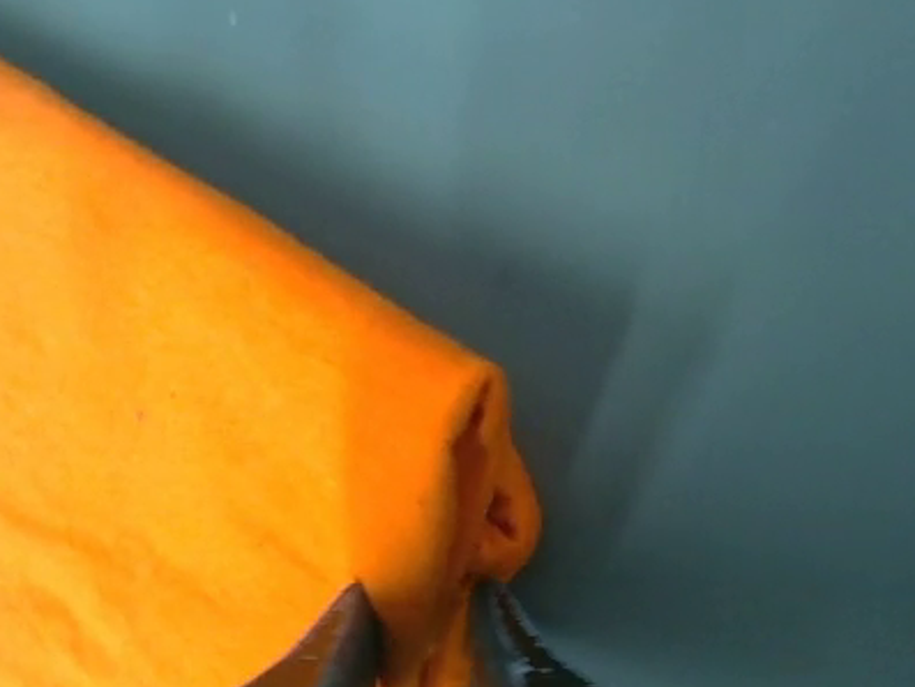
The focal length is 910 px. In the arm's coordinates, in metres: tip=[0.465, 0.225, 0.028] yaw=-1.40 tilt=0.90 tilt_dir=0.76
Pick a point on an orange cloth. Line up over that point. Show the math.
Orange cloth: pixel (102, 427)
Going straight down, the gripper lands at: (448, 592)
Error right in the picture ≈ -0.070 m
Error up in the picture ≈ 0.025 m
Picture right, in the arm's axes = (cos(yaw), sin(yaw)) = (cos(-1.40), sin(-1.40)) = (0.170, -0.985)
Picture up, in the arm's axes = (-sin(yaw), cos(yaw)) = (0.985, 0.170)
Move = error right × picture right + error up × picture up = -0.070 × (0.170, -0.985) + 0.025 × (0.985, 0.170) = (0.013, 0.073) m
Target = tip + move = (0.465, 0.225) + (0.013, 0.073) = (0.478, 0.298) m
Length of the move = √(0.013² + 0.073²) = 0.074 m
Lined up already (within 0.02 m)? 0.074 ≥ 0.02, so no
